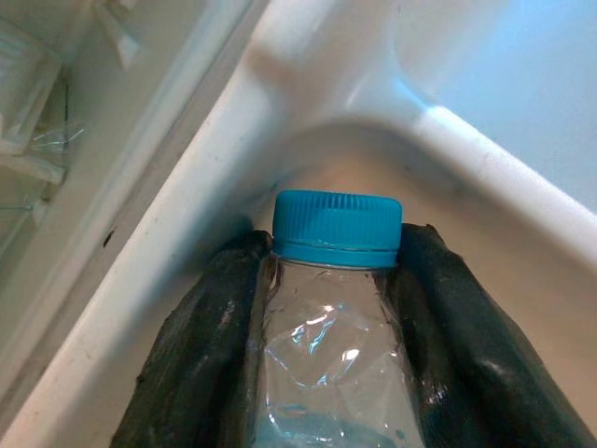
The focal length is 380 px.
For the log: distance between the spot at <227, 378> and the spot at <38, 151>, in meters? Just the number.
0.247
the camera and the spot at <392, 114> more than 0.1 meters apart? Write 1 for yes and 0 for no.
0
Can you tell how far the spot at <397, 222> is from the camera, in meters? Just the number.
0.083
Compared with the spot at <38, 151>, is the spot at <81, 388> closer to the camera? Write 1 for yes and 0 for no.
1
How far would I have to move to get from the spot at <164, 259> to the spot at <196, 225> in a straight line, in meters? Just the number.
0.009
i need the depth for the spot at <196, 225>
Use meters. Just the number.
0.074
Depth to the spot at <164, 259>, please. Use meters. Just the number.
0.074
